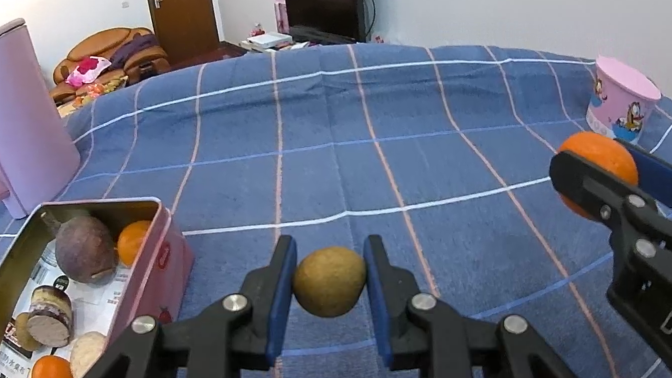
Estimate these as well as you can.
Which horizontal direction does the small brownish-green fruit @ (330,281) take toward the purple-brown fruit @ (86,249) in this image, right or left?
left
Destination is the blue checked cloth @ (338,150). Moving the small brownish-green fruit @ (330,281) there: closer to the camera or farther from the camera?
farther
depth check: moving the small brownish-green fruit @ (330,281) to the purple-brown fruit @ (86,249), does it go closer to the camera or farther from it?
farther
